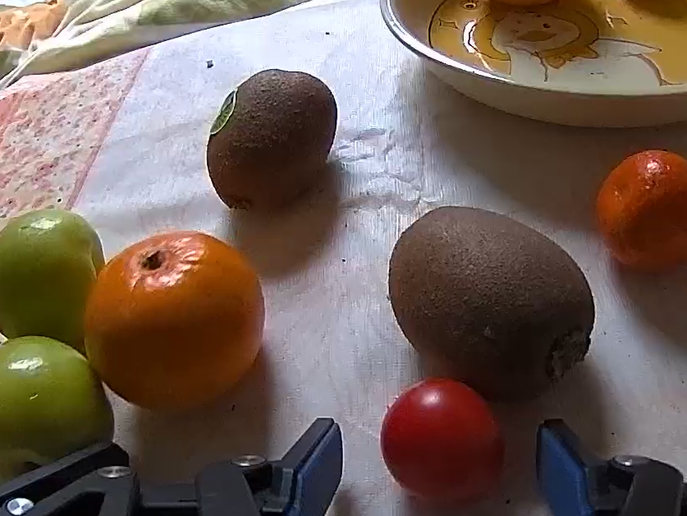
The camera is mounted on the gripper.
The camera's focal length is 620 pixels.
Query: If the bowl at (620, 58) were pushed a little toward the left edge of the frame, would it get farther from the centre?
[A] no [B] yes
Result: A
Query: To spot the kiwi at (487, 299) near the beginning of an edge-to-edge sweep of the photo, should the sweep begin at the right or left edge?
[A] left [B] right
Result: B
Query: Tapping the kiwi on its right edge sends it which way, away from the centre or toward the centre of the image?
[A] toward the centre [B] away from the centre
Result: A
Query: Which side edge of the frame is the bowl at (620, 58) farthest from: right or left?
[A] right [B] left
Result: B
